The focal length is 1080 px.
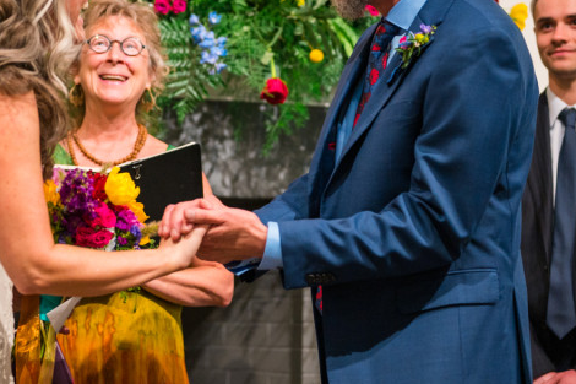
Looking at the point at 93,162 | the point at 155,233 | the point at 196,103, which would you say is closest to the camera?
the point at 155,233

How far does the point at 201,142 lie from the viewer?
11.9 ft

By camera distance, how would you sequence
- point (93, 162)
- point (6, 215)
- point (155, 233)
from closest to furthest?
point (6, 215) < point (155, 233) < point (93, 162)

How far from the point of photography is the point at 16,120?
178 centimetres

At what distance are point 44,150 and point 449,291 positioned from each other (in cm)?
77

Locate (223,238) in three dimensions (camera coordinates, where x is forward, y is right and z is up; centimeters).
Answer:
(209, -12, -9)

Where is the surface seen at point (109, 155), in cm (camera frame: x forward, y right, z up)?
(294, -49, 10)

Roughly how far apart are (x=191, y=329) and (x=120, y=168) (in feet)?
6.99

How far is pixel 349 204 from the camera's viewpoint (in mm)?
2073

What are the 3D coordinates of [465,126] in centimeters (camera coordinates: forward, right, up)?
(193, 31, 12)

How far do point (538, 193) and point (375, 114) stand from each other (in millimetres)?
1172

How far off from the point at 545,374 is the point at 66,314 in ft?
4.09

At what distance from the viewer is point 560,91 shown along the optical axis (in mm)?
3196

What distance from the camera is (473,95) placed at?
194 cm

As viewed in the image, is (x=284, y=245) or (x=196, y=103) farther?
(x=196, y=103)

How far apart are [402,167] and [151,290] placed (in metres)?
1.06

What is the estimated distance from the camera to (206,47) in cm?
333

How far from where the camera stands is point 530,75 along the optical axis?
2107 mm

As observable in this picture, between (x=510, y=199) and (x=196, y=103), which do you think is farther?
(x=196, y=103)

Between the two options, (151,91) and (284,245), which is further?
(151,91)

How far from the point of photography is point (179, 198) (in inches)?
96.6

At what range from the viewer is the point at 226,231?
6.79 ft

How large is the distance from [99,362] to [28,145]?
113 cm
